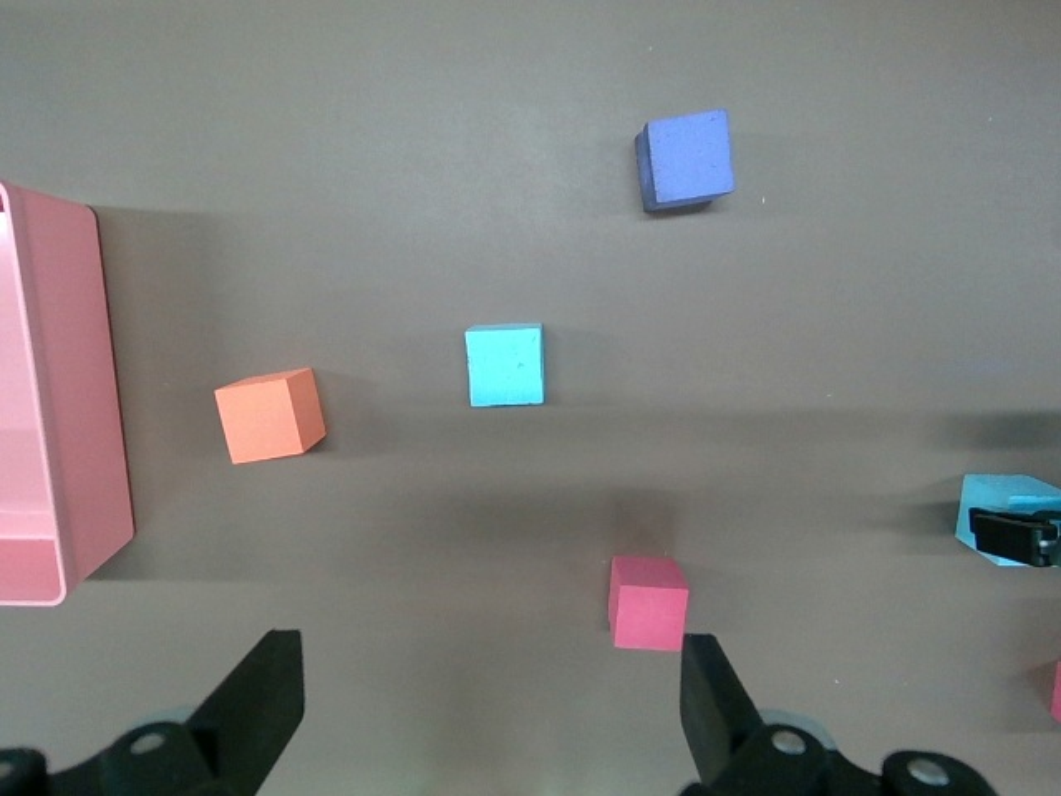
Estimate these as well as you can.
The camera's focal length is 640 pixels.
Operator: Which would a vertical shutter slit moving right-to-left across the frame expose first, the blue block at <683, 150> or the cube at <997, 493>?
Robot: The cube.
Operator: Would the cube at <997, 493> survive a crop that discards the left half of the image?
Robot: Yes.
